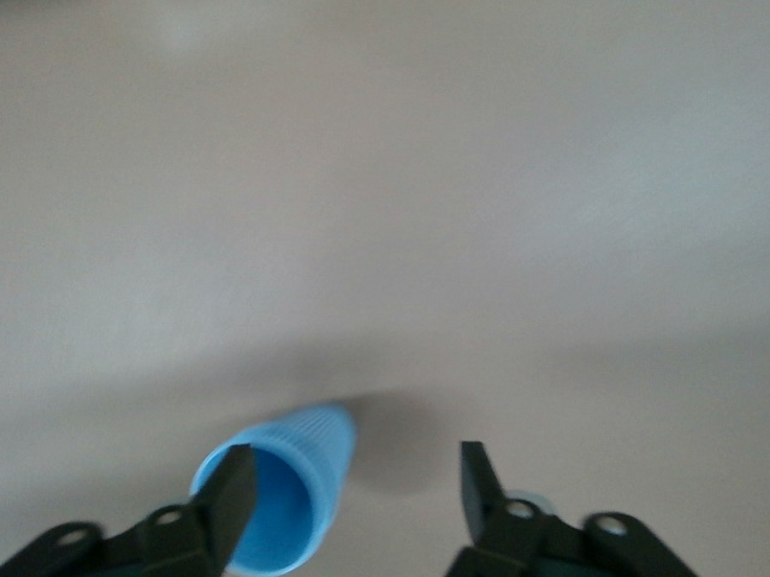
How far must you still advance to be level with the blue cup? [centimetres]
8.4
Which side would I find the blue cup on relative to my fingers, left or right?
left
